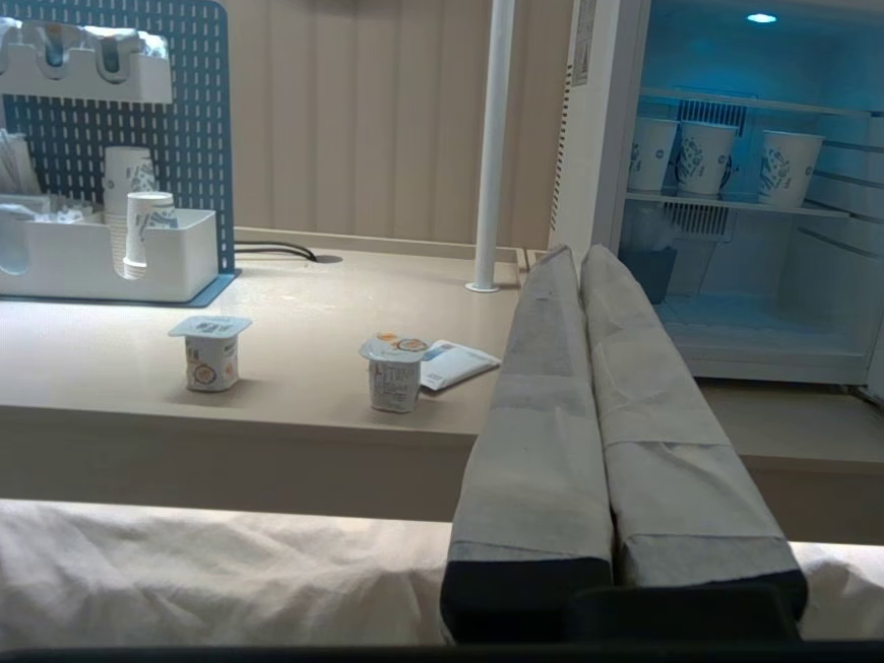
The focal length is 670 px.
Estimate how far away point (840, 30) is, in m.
0.765
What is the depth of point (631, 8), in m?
0.643
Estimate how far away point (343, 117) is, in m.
1.201
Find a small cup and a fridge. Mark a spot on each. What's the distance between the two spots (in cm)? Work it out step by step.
Small cup: pixel (391, 351), depth ≈ 64.1 cm
Fridge: pixel (866, 146), depth ≈ 79.0 cm
Offset in the image plane ≈ 58.3 cm
Depth offset = 79.0 − 64.1 = 14.9 cm
Distance = √(offset in the image plane² + depth offset²) = √(58.3² + 14.9²) = 60.2 cm
